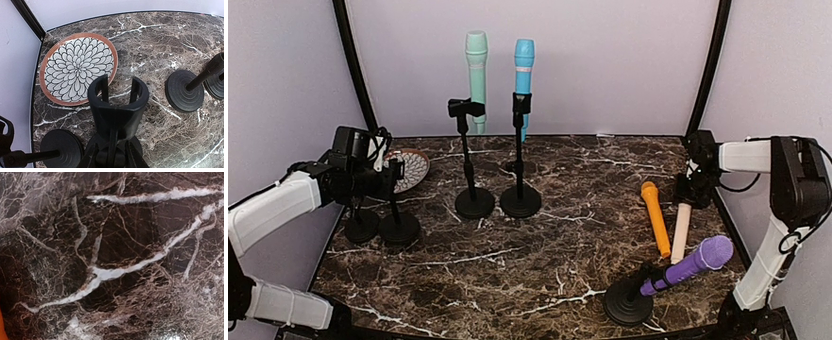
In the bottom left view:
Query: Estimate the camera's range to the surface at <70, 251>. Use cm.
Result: about 11.5 centimeters
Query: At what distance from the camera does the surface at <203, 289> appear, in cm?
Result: about 11.2 centimeters
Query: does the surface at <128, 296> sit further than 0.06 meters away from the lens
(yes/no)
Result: yes
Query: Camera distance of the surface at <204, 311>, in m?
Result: about 0.113 meters
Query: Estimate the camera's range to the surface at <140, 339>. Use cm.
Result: about 11.8 centimeters
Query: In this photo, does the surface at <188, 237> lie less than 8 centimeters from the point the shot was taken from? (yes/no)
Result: no
